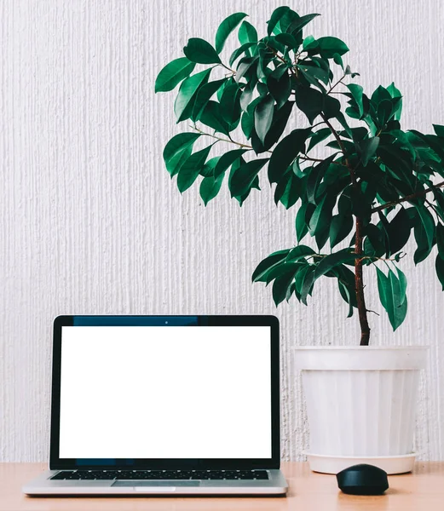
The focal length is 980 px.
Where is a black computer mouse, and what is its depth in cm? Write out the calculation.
Location: (362, 480)
Endpoints: (336, 478), (388, 481)
Span in pixels = sqrt((388 - 336)**2 + (481 - 478)**2) = 52 px
Actual span ~ 6.4 cm
Depth = focal length * actual span / span in pixels = 980 * 6.4 / 52 = 120.6 cm
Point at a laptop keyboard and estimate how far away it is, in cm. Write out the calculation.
Location: (162, 475)
Endpoints: (51, 477), (268, 473)
Span in pixels = sqrt((268 - 51)**2 + (477 - 473)**2) = 217 px
Actual span ~ 29.2 cm
Depth = focal length * actual span / span in pixels = 980 * 29.2 / 217 = 131.9 cm
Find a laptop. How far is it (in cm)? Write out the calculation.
Location: (164, 405)
Endpoints: (51, 413), (279, 398)
Span in pixels = sqrt((279 - 51)**2 + (413 - 398)**2) = 228 px
Actual span ~ 32.2 cm
Depth = focal length * actual span / span in pixels = 980 * 32.2 / 228 = 138.4 cm
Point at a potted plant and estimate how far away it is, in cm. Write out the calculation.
Location: (329, 208)
Endpoints: (244, 14), (411, 467)
Span in pixels = sqrt((411 - 244)**2 + (467 - 14)**2) = 483 px
Actual span ~ 66.1 cm
Depth = focal length * actual span / span in pixels = 980 * 66.1 / 483 = 134.1 cm
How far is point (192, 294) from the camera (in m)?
1.55
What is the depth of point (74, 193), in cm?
157.1
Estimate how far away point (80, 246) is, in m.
1.56
